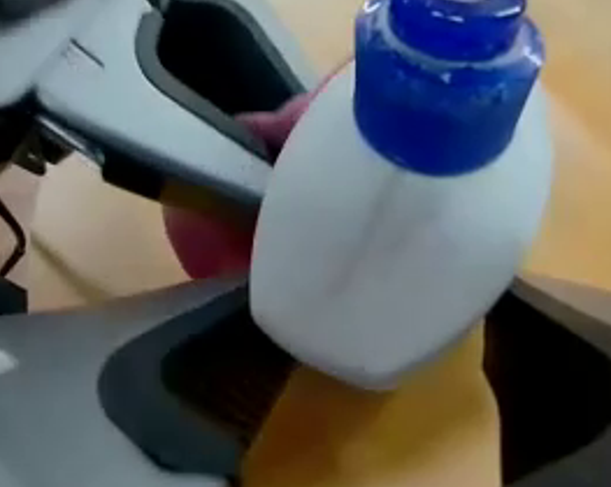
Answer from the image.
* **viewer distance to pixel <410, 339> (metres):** 0.075
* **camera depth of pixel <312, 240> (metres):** 0.068
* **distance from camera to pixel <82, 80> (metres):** 0.083
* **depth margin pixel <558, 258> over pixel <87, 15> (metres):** 0.095
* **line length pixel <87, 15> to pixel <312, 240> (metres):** 0.090
